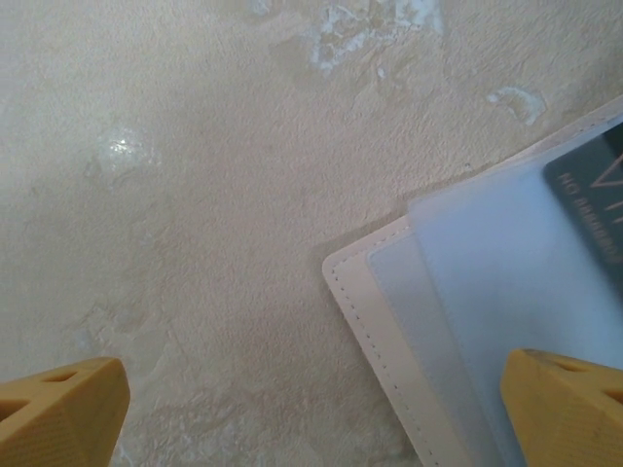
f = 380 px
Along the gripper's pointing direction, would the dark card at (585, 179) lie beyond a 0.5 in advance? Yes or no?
Yes.
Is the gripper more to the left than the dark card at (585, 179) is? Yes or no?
Yes.
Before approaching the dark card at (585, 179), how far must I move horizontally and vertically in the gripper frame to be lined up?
Right by 2.8 in, up by 1.6 in.
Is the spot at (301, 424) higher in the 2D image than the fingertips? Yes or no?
No.
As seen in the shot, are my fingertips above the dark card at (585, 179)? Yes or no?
No.
